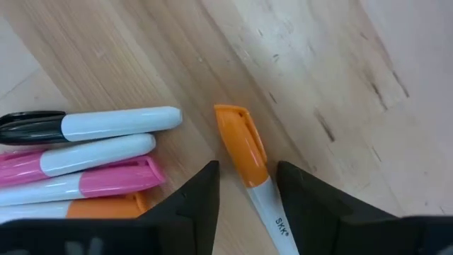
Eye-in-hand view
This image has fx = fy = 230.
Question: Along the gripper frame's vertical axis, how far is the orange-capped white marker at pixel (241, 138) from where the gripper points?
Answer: 1.9 centimeters up.

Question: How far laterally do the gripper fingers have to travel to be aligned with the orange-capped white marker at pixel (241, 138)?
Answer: 0.5 centimeters to the left.

